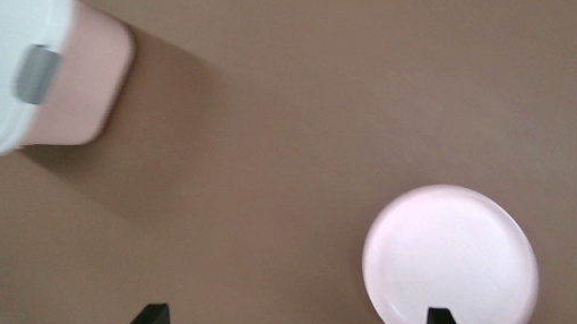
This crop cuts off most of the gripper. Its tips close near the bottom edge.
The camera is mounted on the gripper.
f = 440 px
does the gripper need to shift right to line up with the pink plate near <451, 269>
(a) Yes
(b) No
a
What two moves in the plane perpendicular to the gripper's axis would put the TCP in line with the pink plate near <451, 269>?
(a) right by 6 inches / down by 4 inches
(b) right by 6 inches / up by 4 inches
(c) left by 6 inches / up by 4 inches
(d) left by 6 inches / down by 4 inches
a
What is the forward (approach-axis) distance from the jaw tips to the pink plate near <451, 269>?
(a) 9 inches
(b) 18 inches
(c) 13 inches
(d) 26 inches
c
